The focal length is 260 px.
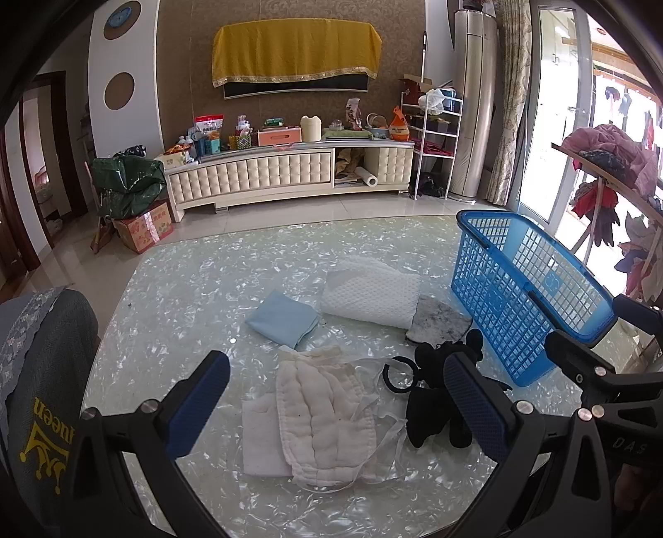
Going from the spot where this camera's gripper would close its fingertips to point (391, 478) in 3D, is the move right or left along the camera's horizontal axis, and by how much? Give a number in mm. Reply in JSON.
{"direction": "right", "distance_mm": 56}

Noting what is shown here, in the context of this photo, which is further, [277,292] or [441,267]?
[441,267]

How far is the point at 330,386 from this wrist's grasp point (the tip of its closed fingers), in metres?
0.145

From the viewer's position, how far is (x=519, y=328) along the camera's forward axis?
0.770ft

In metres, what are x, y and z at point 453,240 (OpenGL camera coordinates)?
(0.267, 0.085, -0.524)

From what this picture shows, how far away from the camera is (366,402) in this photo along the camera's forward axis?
25.4cm

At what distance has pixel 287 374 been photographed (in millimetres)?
251

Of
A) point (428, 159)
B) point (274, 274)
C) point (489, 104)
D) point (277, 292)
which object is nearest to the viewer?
point (277, 292)

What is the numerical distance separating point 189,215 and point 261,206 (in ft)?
1.775

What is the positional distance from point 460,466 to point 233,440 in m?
0.243

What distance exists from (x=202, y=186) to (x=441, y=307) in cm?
156.9

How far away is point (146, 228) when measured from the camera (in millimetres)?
1188

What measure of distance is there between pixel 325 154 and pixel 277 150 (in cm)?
30.9

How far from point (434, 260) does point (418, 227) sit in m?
0.131

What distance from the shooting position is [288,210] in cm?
155.0

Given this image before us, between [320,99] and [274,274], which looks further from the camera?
[320,99]

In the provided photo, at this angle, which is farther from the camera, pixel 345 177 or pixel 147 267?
pixel 345 177

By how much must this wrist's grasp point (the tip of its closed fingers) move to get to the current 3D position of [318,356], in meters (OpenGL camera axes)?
(-0.018, -0.056, -0.153)

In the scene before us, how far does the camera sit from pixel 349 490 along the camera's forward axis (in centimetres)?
18.0

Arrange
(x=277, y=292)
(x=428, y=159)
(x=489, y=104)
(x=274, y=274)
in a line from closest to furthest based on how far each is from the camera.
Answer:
(x=277, y=292) < (x=274, y=274) < (x=489, y=104) < (x=428, y=159)

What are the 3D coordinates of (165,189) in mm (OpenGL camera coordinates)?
(-1085, 566, -1288)

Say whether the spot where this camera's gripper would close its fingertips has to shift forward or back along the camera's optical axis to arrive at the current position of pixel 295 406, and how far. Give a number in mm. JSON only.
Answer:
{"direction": "forward", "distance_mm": 93}

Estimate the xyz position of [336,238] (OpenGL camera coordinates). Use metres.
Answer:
(0.004, 0.080, -0.512)

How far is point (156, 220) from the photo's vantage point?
1.240 m

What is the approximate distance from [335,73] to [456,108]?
881mm

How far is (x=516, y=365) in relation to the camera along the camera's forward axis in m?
0.245

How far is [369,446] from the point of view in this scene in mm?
215
